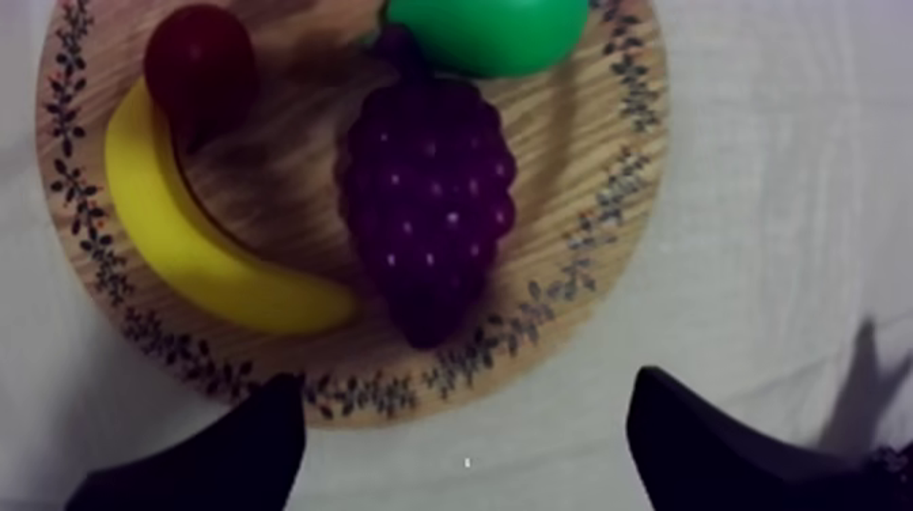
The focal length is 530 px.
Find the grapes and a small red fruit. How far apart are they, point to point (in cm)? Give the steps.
Grapes: pixel (428, 204), depth ~ 20.3 cm
Small red fruit: pixel (200, 61), depth ~ 18.3 cm
Difference in the image plane ~ 10.9 cm
Depth difference = 20.3 - 18.3 = 2.0 cm
Distance = sqrt(difference in the image plane**2 + depth difference**2) = sqrt(10.9**2 + 2.0**2) = 11.1 cm
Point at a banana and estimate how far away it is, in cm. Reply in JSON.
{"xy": [192, 245], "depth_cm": 21.2}
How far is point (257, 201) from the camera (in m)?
0.24
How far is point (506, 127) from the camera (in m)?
0.25
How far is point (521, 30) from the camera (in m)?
0.19
